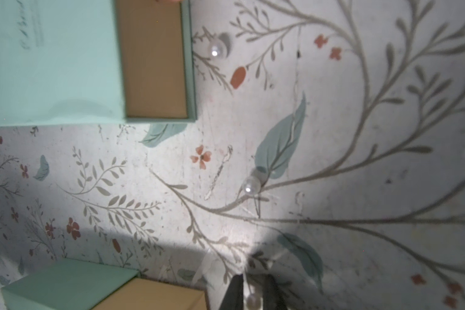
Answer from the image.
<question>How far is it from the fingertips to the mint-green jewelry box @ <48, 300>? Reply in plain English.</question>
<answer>The gap between the jaw tips and the mint-green jewelry box @ <48, 300> is about 11.8 cm.</answer>
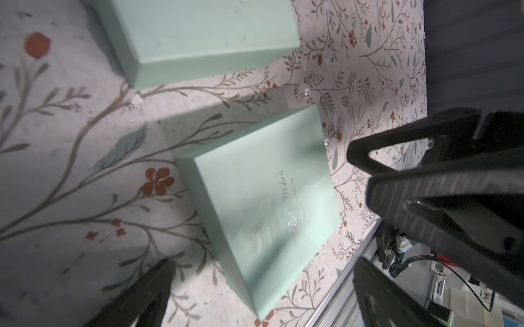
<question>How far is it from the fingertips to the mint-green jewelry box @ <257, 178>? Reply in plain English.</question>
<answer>The gap between the jaw tips and the mint-green jewelry box @ <257, 178> is about 4.3 cm.</answer>
